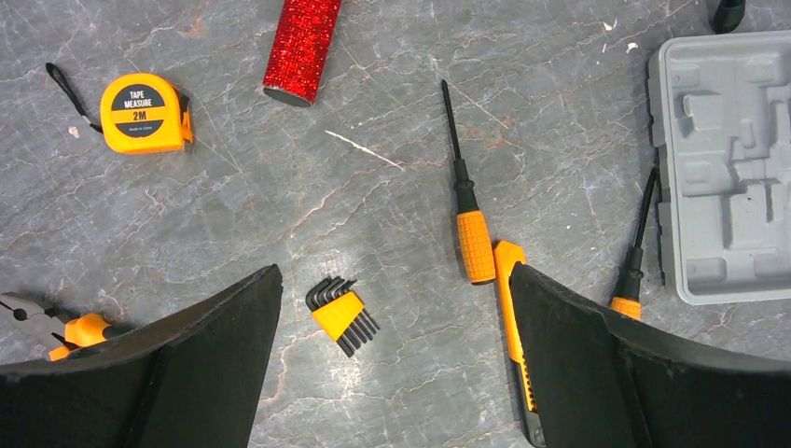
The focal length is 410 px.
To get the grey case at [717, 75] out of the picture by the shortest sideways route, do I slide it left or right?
right

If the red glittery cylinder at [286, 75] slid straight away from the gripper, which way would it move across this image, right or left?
left

